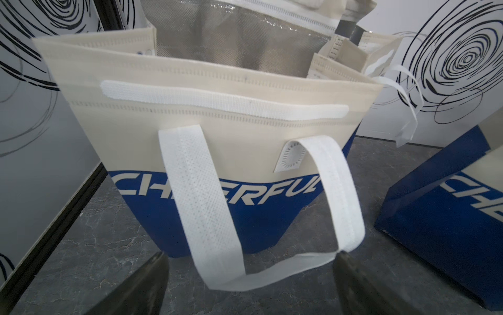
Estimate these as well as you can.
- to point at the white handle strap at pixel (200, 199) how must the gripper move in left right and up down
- You'd go 2.7cm left and 2.7cm up.
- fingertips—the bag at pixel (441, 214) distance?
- That's about 33.1cm.
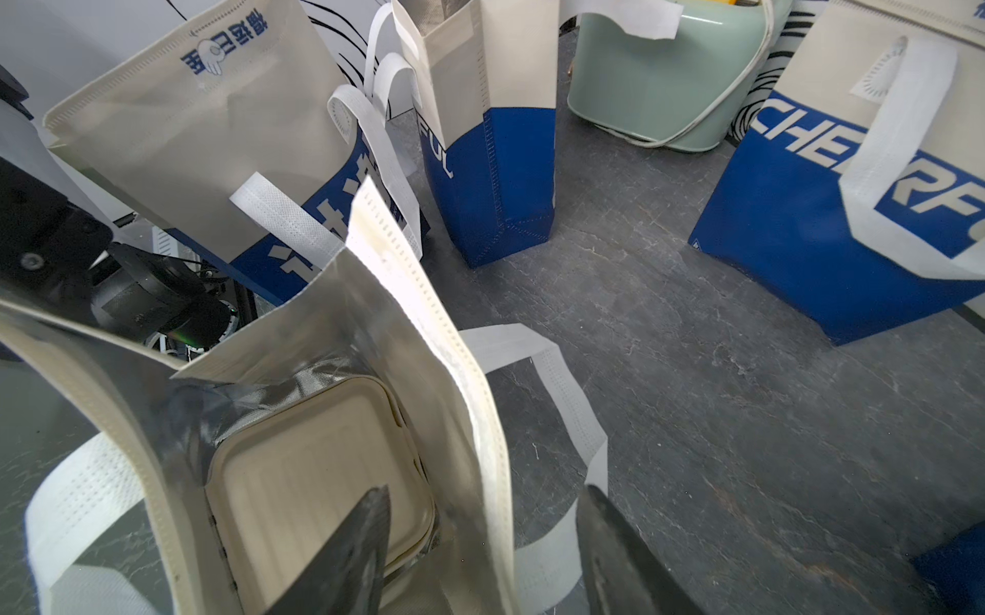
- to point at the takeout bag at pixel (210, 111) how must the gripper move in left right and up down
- You'd go 16.2cm left and 9.3cm up.
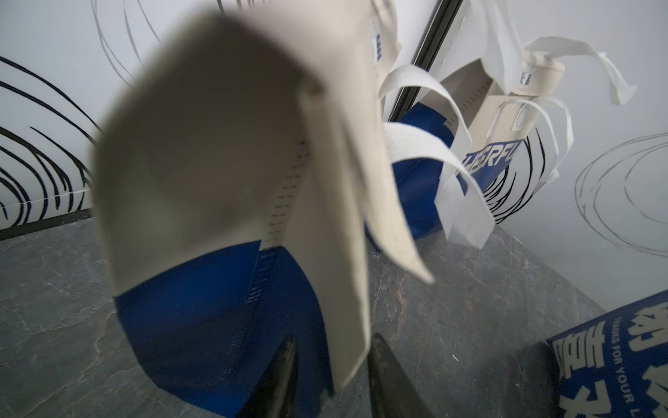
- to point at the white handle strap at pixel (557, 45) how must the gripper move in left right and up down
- You'd go 22.3cm right and 12.1cm up.
